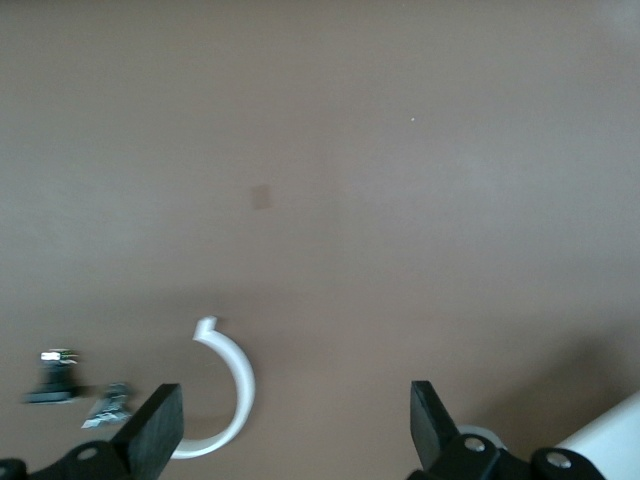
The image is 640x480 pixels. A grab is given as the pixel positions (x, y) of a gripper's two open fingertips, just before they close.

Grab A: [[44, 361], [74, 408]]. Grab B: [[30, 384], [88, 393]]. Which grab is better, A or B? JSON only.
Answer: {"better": "B", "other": "slips"}

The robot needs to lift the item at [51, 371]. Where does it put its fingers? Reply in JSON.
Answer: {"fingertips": [[31, 382], [87, 387]]}

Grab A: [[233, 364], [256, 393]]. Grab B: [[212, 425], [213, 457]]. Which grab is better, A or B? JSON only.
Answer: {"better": "B", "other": "finger_hits_object"}

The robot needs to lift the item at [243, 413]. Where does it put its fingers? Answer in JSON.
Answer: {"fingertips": [[232, 391], [259, 395]]}

